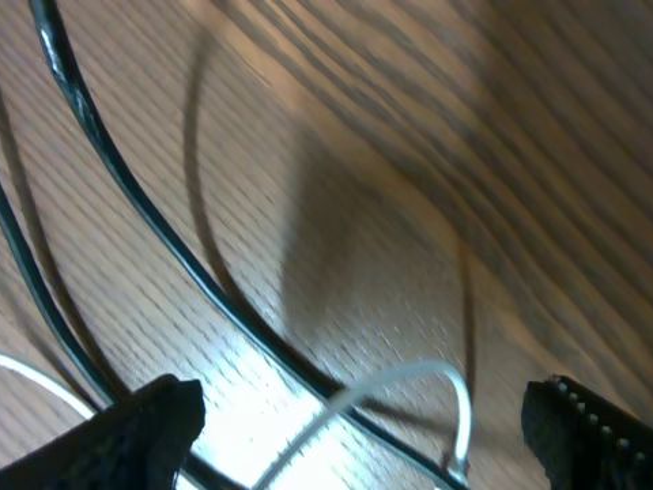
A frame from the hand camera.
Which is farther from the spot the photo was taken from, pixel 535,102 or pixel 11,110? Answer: pixel 11,110
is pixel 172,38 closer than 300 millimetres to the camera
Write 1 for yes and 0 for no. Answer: 1
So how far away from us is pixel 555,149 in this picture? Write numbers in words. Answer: one hundred thirty-two millimetres
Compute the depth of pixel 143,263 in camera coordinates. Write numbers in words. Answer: one hundred fifty millimetres
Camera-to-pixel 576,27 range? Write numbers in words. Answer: one hundred twenty-nine millimetres
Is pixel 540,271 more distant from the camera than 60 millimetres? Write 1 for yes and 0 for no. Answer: 1
